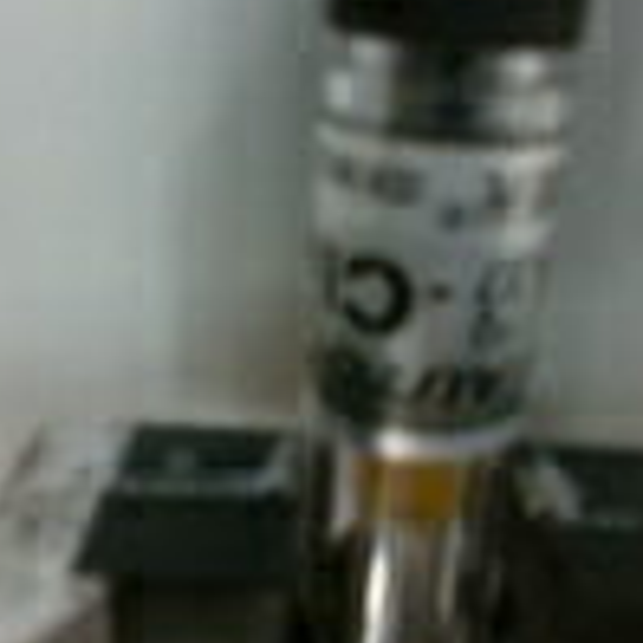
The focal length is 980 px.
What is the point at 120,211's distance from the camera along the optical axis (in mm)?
141

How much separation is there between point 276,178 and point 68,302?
3.5 centimetres

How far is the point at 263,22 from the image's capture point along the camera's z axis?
0.447 feet

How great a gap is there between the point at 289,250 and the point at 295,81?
24 mm

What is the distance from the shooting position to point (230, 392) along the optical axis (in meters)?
0.15

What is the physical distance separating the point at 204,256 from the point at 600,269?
0.06 metres

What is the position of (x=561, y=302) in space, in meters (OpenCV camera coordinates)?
(0.035, -0.003, 0.144)

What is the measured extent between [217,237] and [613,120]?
0.06 meters

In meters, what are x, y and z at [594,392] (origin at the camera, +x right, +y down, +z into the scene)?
(0.042, 0.011, 0.149)

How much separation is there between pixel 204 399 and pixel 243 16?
5.5 cm

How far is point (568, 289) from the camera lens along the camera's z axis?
0.14 meters

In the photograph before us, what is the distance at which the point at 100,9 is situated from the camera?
134 millimetres

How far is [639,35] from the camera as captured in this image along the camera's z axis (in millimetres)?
133

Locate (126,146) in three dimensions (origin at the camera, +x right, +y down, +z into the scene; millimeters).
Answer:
(-27, -24, 139)

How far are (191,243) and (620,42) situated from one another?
2.56 inches

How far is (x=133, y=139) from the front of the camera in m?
0.14

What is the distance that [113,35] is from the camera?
0.14 meters

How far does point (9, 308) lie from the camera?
14.3 centimetres
